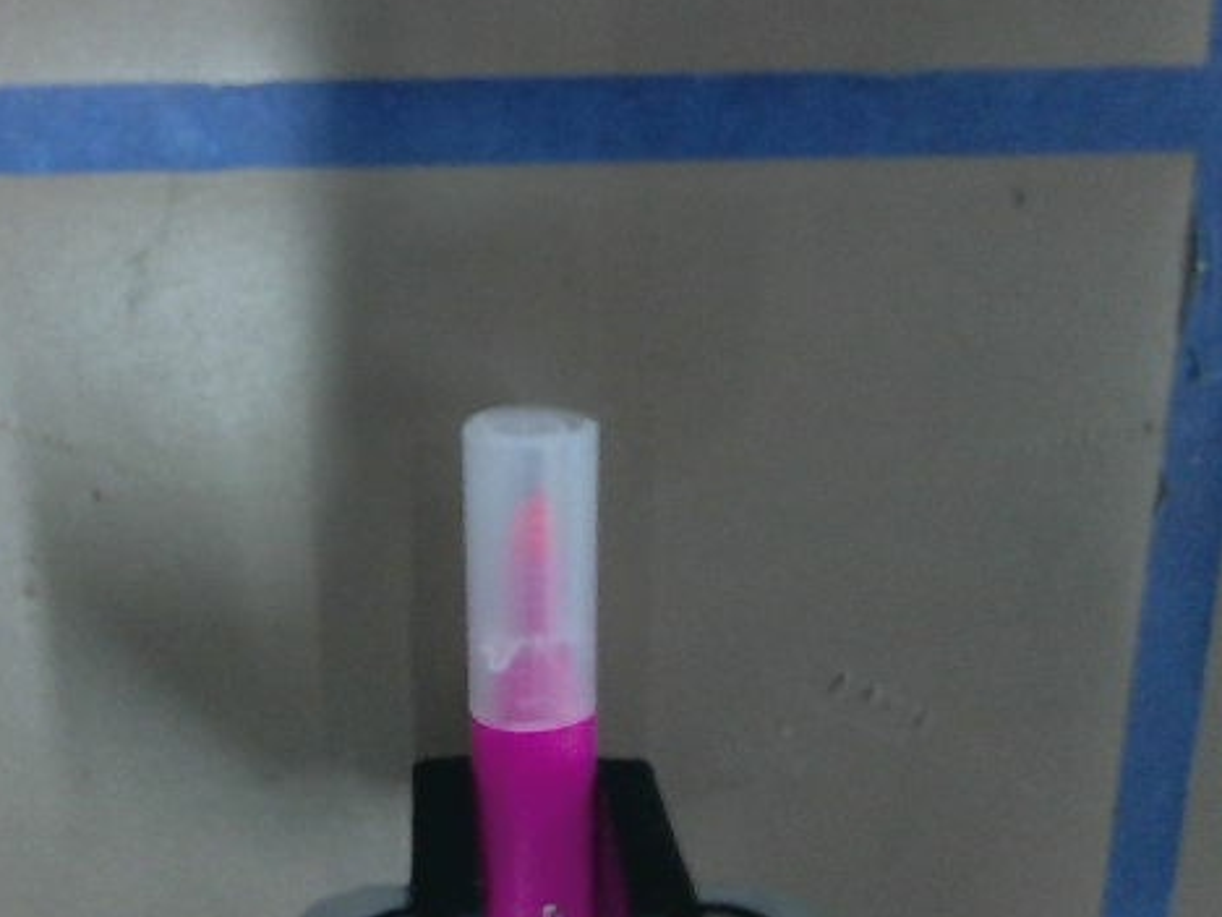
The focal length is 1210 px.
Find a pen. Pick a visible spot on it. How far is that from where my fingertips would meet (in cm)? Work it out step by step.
Where the fingertips would meet: at (531, 836), depth ~ 16.0 cm
Pen: at (531, 461), depth ~ 13.2 cm
Forward = object depth - fingertip depth = 13.2 - 16.0 = -2.8 cm
Right of the fingertips ~ -0.2 cm
Down from the fingertips ~ -5.1 cm
Distance = sqrt(forward**2 + right**2 + down**2) = sqrt((-2.8)**2 + (-0.2)**2 + (-5.1)**2) = 5.8 cm
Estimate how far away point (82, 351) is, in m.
0.146
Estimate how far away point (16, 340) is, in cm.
14.5
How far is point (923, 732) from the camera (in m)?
0.164
